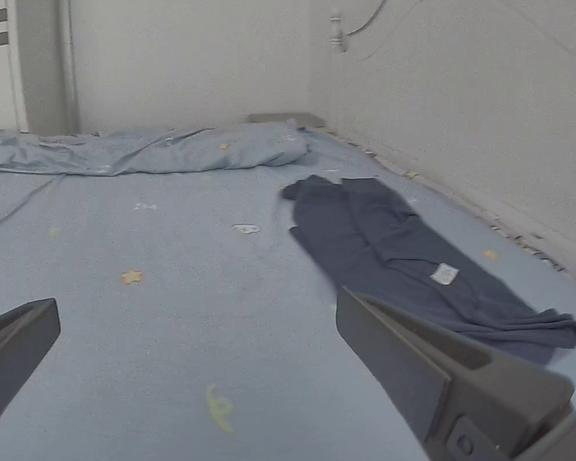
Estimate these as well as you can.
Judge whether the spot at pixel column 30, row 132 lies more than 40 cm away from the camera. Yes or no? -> yes
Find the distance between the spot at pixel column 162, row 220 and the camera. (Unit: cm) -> 56.3
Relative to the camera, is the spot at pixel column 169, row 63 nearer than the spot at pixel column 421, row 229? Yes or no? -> no
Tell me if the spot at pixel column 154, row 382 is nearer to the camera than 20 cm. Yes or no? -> no
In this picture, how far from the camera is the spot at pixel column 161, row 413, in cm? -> 25.1
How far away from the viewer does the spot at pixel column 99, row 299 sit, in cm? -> 35.2
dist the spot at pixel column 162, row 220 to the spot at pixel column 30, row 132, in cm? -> 118.5
